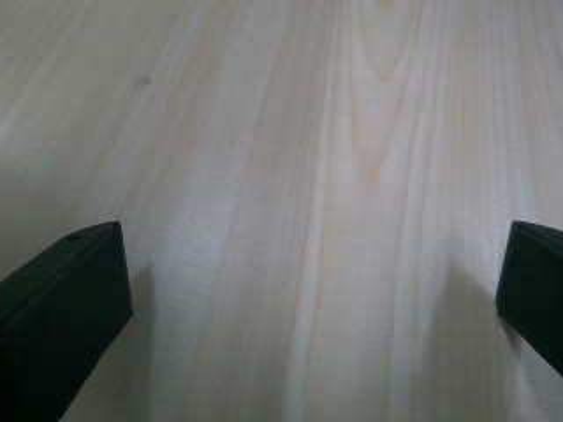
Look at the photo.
Give me the depth of the spot at pixel [180, 120]. Use m. Digits only.
=> 0.122
Which one is closer to the lens, the spot at pixel [36, 155] or the spot at pixel [241, 392], in this image?
=> spot at pixel [241, 392]
Quick one: depth of the spot at pixel [549, 71] (m)? Digits only.
=> 0.135
Compute the depth of the spot at pixel [428, 370] in camera coordinates. Use m. Digits only.
=> 0.090
what is distance of the spot at pixel [366, 354] to the camera
Use m. Digits only.
=> 0.092
How far is the spot at pixel [558, 403] from where the picture was taken (m)? Digits only.
=> 0.088
what's the real distance the spot at pixel [36, 155] to the spot at pixel [428, 370]
Use m. Digits only.
=> 0.125
